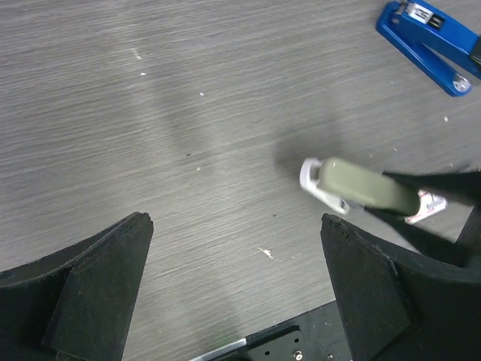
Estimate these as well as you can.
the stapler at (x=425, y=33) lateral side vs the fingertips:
right
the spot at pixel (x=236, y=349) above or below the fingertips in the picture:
below
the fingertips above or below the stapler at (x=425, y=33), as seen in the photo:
below
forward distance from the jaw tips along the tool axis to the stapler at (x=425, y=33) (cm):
21.8
